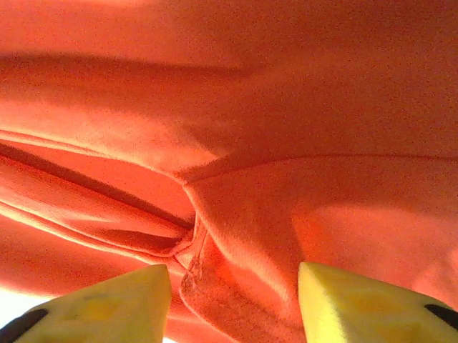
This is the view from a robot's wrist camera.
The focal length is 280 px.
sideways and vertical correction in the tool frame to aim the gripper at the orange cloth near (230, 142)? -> Left 1 mm, up 35 mm.
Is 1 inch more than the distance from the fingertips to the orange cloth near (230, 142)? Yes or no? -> No.
